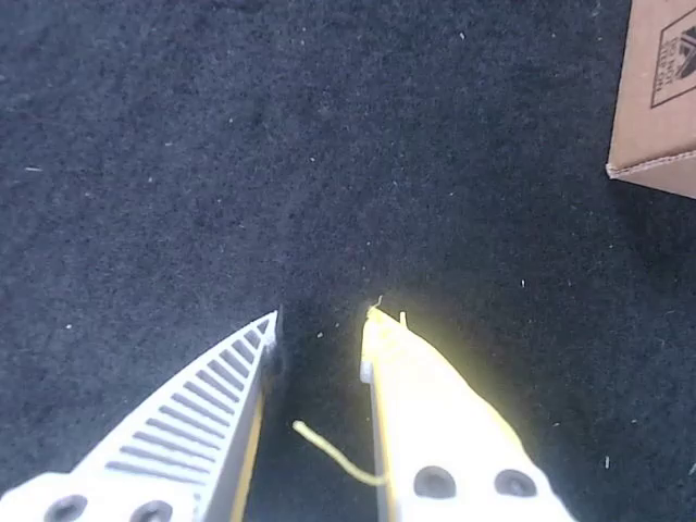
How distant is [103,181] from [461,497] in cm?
11.5

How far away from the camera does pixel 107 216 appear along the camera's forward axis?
13.2cm

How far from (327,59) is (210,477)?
0.374 feet

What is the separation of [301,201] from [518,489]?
0.293 ft

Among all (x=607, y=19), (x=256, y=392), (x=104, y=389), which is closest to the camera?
(x=256, y=392)

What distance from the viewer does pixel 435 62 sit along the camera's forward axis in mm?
146

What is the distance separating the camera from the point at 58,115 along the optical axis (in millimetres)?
132

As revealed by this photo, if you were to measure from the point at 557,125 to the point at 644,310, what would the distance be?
6.2cm

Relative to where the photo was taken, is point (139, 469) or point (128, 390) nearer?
point (139, 469)

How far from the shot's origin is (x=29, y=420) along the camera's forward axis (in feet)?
0.42

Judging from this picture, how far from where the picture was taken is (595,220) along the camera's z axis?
0.492 ft

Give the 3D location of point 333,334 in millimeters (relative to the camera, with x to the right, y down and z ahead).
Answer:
(-1, 22, 138)

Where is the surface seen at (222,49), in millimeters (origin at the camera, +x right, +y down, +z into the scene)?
(-32, -58, 139)

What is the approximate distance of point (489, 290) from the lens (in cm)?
14.5

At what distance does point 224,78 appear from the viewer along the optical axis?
0.14m

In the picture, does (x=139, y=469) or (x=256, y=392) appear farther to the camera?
(x=256, y=392)

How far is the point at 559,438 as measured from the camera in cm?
14.5

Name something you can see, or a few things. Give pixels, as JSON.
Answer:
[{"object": "thin yellow strand", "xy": [326, 446]}]
